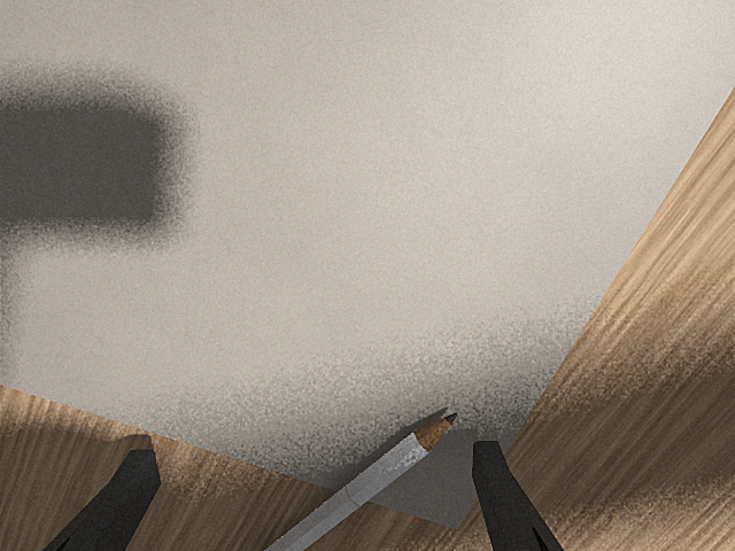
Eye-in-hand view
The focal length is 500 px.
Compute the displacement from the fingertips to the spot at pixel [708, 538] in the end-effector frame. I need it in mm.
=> right: 128, down: 39 and forward: 9
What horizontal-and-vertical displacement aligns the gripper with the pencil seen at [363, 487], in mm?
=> right: 14 and down: 9
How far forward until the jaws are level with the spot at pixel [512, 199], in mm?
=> 5
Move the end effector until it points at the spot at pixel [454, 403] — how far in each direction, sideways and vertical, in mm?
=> right: 40 and up: 15
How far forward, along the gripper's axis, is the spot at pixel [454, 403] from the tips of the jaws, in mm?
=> 7
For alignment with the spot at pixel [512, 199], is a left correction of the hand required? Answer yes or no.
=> no
